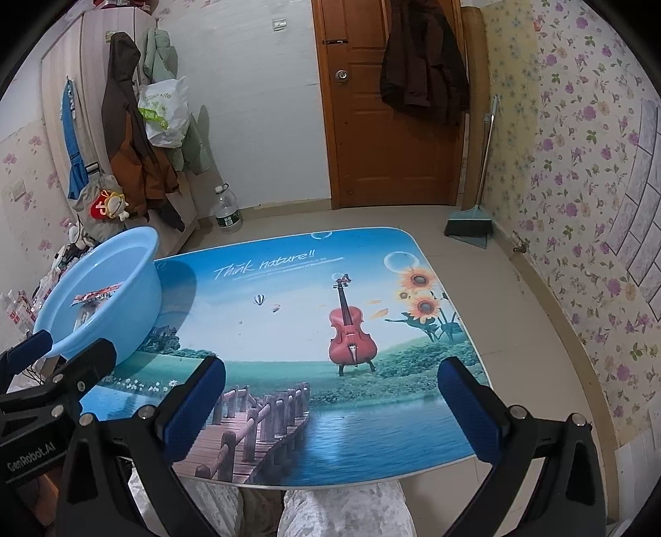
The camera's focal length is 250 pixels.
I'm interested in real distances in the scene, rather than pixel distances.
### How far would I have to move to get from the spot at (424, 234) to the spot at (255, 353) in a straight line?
136 cm

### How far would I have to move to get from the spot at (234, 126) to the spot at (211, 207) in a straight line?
63 cm

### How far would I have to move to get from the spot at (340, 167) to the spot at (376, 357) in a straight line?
150 cm

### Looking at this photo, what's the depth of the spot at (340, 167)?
150 cm

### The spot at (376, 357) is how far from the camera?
23 cm

